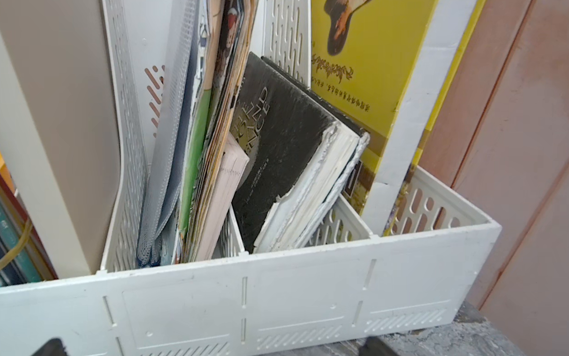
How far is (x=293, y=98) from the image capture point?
0.240 m

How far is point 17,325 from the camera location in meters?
0.141

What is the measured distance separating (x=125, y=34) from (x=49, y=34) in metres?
0.196

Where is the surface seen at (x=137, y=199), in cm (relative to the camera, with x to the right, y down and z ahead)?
(-14.4, 1.9, 27.4)

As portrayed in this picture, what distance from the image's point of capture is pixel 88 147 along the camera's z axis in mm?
162

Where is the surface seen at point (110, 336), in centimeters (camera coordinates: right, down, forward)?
(-10.7, 9.2, 16.8)

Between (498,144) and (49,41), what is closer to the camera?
(49,41)

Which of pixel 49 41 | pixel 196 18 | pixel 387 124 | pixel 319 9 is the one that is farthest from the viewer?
pixel 319 9

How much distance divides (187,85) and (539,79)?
0.758 ft

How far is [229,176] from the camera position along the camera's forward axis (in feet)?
0.606

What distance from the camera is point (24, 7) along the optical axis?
4.18 inches

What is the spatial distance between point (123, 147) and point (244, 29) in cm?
15.0

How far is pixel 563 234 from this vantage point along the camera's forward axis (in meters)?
0.239

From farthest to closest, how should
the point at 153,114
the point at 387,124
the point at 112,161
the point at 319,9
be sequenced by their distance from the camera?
the point at 153,114, the point at 319,9, the point at 387,124, the point at 112,161

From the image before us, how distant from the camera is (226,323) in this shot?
19.2cm

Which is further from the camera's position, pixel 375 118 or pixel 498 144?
pixel 498 144

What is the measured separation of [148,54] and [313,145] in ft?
0.788

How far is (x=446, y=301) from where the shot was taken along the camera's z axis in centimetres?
24.7

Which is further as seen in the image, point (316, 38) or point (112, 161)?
point (316, 38)

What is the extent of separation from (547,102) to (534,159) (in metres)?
0.035

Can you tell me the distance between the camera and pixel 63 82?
0.138m

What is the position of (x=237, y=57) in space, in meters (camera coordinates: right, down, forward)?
(-0.026, -0.058, 0.157)

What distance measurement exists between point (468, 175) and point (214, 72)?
235mm
